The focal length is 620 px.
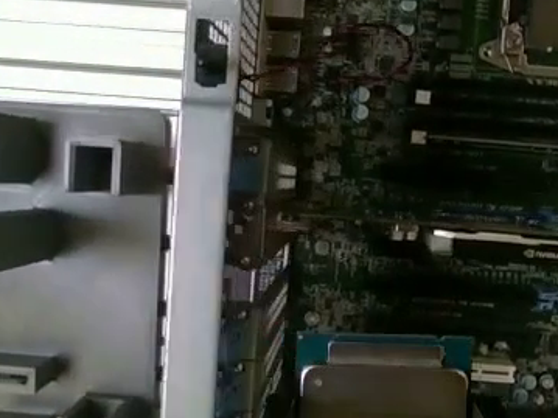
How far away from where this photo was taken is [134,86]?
368mm

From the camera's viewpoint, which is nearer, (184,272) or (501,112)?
(184,272)

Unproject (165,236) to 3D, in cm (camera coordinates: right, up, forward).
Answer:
(-6.6, -1.7, 37.0)

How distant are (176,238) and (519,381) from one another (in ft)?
0.739

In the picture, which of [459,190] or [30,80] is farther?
[30,80]

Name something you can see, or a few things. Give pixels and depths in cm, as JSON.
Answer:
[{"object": "green board", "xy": [521, 240], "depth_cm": 25.5}]

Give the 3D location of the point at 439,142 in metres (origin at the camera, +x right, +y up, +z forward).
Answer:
(0.085, 0.035, 0.321)

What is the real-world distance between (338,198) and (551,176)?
4.54 inches

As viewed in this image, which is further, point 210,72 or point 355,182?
point 355,182

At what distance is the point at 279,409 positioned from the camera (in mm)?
145

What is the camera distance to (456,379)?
0.497 feet

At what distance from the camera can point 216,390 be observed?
0.630 feet

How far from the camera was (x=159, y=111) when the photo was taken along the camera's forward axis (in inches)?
14.43

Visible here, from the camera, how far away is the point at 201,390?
192 mm

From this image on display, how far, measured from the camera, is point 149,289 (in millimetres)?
369

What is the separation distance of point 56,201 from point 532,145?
27.1 cm

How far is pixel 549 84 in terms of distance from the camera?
0.316 m

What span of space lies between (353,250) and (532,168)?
0.106 m
